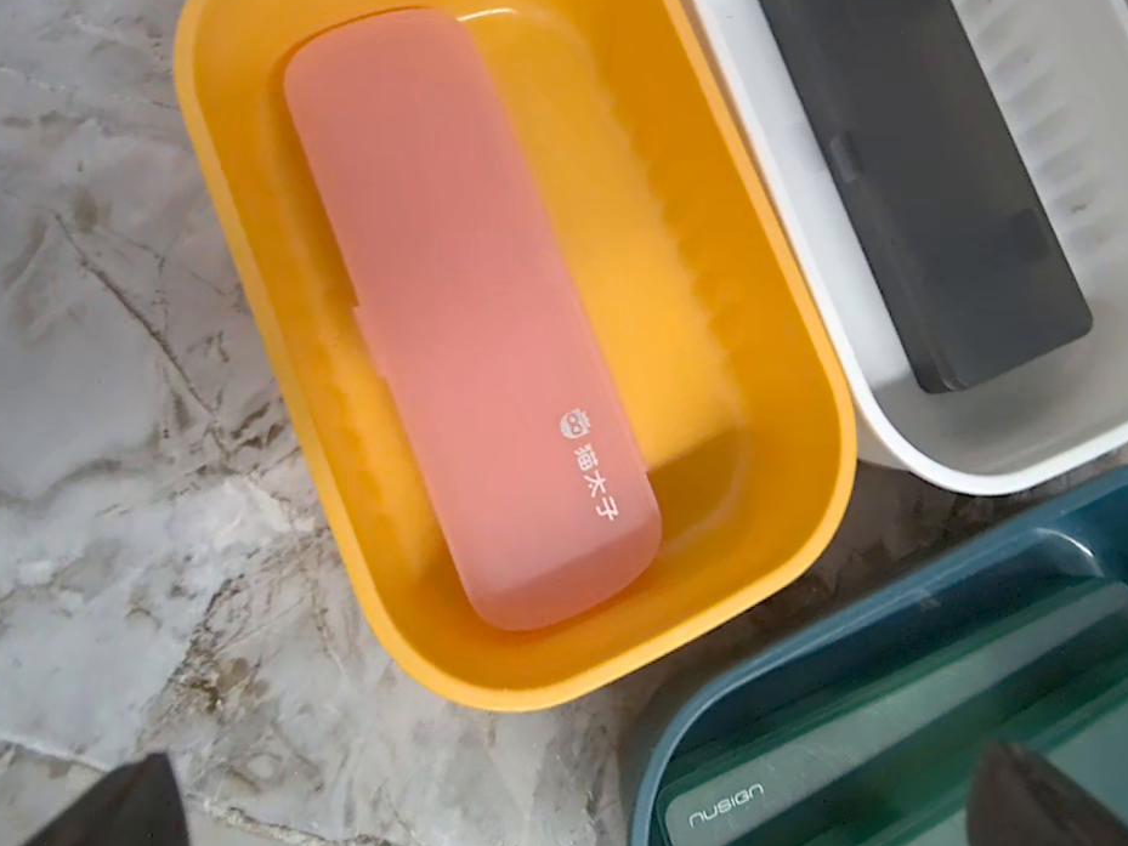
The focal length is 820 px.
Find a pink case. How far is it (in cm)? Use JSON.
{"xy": [472, 318], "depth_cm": 29.0}
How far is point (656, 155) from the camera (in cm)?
31.9
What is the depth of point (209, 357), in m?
0.297
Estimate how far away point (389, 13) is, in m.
0.305
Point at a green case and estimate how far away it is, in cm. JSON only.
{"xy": [755, 788], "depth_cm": 27.2}
